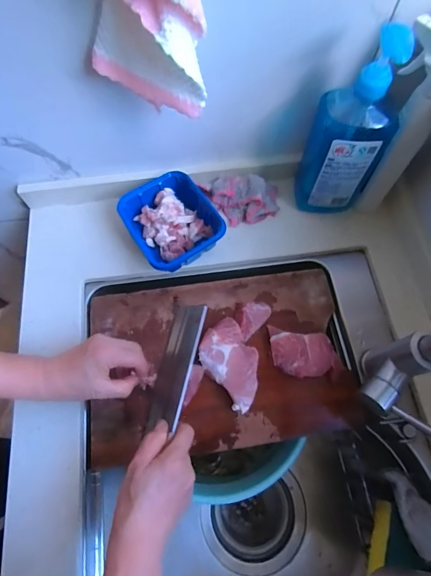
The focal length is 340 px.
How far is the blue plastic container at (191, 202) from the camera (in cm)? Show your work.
Edge pixels: (144, 183), (195, 260)
True span ≈ 14.3 cm
Span in the image = √((195 − 144)² + (260 − 183)²) = 92 px
Distance = focal length × true span ÷ span in the image = 340 × 14.3 ÷ 92 = 52.8 cm
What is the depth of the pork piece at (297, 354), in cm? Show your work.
Edge pixels: (270, 346), (336, 356)
True span ≈ 9.5 cm
Span in the image = √((336 − 270)² + (356 − 346)²) = 67 px
Distance = focal length × true span ÷ span in the image = 340 × 9.5 ÷ 67 = 48.2 cm
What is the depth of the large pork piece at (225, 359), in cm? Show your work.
Edge pixels: (208, 329), (255, 395)
True span ≈ 11.5 cm
Span in the image = √((255 − 208)² + (395 − 329)²) = 81 px
Distance = focal length × true span ÷ span in the image = 340 × 11.5 ÷ 81 = 48.3 cm
